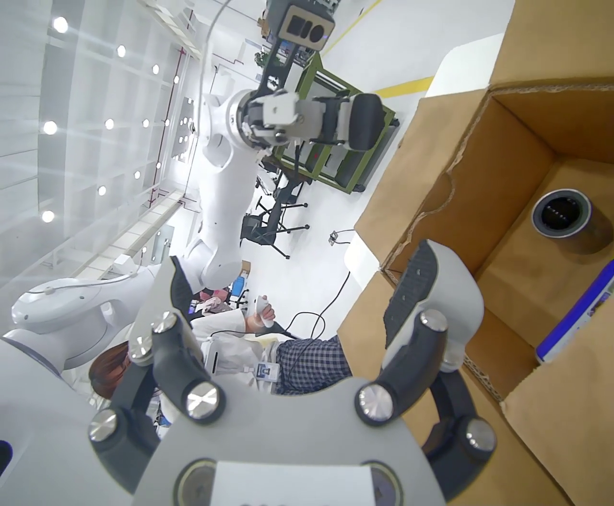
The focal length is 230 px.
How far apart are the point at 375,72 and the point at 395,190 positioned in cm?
243.4

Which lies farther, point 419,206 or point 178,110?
point 178,110

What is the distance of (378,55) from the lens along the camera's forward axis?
216.2 centimetres

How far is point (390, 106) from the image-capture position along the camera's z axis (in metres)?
1.75

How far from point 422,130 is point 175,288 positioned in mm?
332

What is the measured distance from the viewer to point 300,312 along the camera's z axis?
217.0cm

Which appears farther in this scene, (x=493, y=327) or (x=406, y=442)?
(x=493, y=327)

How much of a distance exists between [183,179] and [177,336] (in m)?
6.43

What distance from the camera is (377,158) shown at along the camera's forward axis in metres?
1.67

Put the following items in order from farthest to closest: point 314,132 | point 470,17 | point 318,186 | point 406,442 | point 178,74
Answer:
1. point 178,74
2. point 318,186
3. point 470,17
4. point 314,132
5. point 406,442

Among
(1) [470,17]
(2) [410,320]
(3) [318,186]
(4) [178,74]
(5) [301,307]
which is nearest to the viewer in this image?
(2) [410,320]

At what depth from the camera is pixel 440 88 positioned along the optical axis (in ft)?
1.59

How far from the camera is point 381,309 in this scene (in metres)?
0.28

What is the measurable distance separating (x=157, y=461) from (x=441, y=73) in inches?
28.14

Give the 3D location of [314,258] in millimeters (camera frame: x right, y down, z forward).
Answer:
(133, 172, 2243)

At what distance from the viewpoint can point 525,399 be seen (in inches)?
5.00

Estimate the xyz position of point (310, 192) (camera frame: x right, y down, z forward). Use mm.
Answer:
(121, -604, 2831)

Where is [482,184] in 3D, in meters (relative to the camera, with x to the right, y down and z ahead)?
(0.209, -0.065, 0.250)

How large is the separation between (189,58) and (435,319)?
287.67 inches

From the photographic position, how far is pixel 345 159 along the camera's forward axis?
5.820 feet

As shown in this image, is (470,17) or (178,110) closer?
(470,17)

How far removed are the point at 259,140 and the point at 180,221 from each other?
19.378 ft

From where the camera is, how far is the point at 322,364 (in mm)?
800
